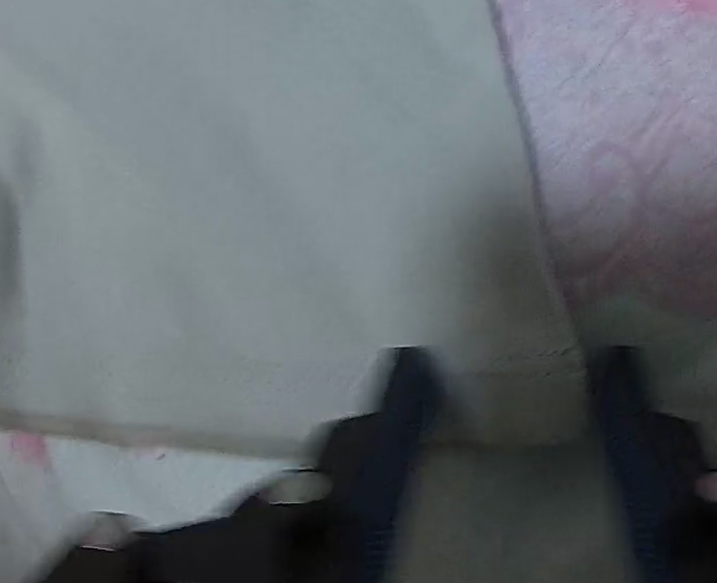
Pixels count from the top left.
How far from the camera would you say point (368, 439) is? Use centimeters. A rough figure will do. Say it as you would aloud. nine centimetres
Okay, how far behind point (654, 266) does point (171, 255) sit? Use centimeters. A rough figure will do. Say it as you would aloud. four centimetres
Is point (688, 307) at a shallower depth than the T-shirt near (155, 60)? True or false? true
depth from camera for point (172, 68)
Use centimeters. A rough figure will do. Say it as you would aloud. fourteen centimetres
